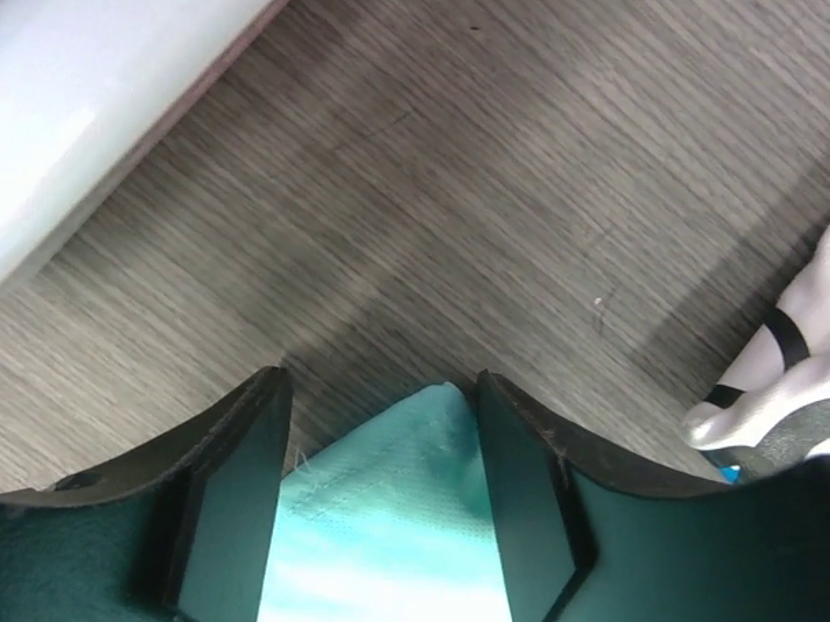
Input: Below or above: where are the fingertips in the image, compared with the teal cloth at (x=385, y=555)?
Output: above
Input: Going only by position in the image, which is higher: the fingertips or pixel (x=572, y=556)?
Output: the fingertips
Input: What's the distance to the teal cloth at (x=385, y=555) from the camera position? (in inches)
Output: about 6 in
